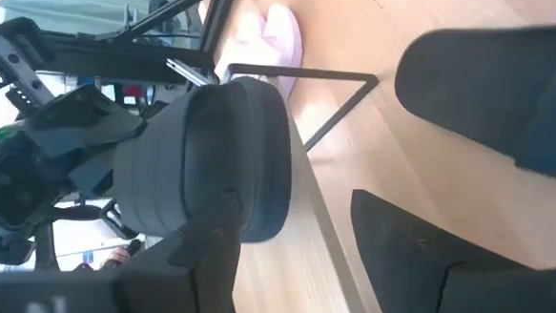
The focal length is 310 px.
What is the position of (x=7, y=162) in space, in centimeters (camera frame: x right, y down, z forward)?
(-18.9, 0.4, 20.8)

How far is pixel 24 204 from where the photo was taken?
0.21 meters

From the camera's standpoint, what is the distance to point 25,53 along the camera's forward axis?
0.21m

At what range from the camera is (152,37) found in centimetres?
73.6

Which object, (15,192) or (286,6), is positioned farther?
(286,6)

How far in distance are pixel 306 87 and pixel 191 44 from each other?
49.4cm

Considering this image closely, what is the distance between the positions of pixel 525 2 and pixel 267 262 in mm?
282

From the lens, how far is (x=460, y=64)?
0.815 feet

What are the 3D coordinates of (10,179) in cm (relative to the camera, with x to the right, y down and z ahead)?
(-18.6, 1.6, 20.8)

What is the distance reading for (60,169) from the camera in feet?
0.73

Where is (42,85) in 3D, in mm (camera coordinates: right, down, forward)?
(-167, -50, 212)

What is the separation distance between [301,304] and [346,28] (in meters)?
0.32

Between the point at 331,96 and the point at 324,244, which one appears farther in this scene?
the point at 331,96

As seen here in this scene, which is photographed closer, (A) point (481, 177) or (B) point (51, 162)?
(B) point (51, 162)

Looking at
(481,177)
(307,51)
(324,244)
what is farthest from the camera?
(307,51)

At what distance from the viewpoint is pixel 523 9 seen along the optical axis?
229 mm

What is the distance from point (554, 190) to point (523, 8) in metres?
0.13

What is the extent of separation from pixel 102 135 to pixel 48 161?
0.06m

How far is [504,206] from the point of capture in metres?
0.25

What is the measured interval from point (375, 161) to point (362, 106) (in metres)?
0.07

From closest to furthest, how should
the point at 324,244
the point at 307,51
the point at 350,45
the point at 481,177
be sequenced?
the point at 324,244, the point at 481,177, the point at 350,45, the point at 307,51

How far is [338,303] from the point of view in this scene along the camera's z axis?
0.631 ft

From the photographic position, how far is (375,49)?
34.7 cm
